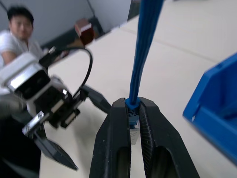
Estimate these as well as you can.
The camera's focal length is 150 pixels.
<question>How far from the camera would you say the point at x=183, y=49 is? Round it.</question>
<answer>The camera is 36 centimeters from the point at x=183, y=49.</answer>
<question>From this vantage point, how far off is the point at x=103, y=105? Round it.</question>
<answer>It's roughly 20 centimeters from the lens.</answer>
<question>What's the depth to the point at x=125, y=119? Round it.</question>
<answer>Close to 7 centimeters.</answer>
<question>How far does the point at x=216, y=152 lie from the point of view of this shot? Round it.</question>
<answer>Looks like 17 centimeters.</answer>
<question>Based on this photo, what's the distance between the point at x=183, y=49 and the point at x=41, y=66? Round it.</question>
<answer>32 centimeters or so.</answer>
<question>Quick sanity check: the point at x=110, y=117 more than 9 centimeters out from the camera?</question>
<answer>No</answer>
